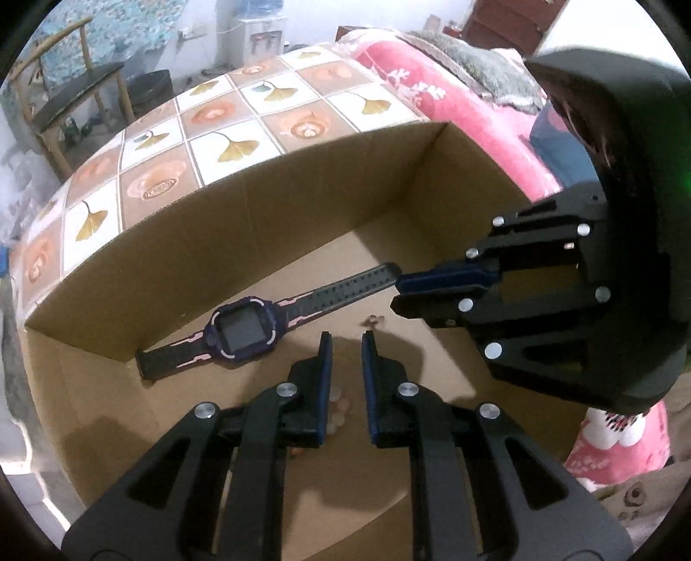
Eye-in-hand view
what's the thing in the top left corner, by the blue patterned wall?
a wooden chair

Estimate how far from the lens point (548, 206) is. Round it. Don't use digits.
eleven centimetres

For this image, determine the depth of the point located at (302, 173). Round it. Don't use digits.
thirteen centimetres

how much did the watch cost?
can't tell from the photo

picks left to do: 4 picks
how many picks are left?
4 picks

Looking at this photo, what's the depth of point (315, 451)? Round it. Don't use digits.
sixteen centimetres

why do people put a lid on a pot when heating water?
It keeps heat and steam in, so the water boils sooner.

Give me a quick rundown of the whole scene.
Black gripper fingers reach over an open cardboard box with a dark digital-style watch and a small beaded-looking item inside. Behind the box is a surface with a tile pattern of leaves and flowers, next to pink patterned fabric. A wooden chair stands at the upper left of the room.

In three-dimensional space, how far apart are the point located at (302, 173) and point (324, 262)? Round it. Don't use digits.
ten centimetres

